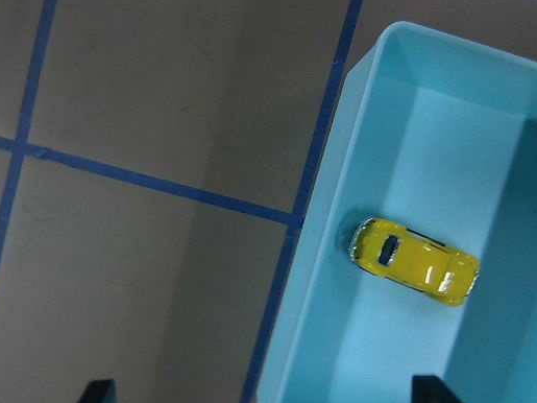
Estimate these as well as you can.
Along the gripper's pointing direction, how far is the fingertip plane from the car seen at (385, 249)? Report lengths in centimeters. ~22.7 cm
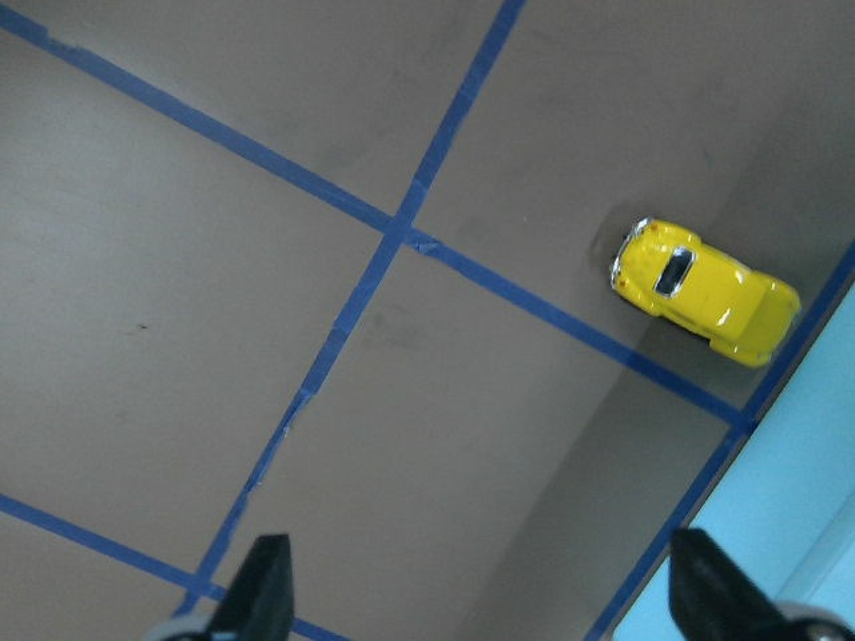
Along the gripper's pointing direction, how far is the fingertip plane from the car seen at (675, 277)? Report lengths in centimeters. ~16.4 cm
